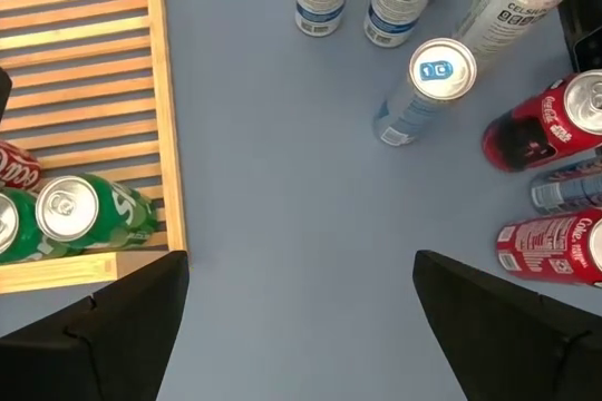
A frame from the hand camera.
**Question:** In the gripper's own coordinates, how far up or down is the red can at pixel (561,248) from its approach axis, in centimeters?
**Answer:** down: 7.8 cm

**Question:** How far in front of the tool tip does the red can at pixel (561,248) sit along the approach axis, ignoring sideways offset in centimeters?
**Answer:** 16.4 cm

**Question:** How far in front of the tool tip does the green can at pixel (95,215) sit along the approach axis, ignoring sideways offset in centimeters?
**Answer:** 16.9 cm

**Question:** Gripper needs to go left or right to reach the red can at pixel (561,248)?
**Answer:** right

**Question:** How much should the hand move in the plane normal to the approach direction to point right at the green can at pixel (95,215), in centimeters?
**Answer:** left: 14.9 cm, down: 5.2 cm

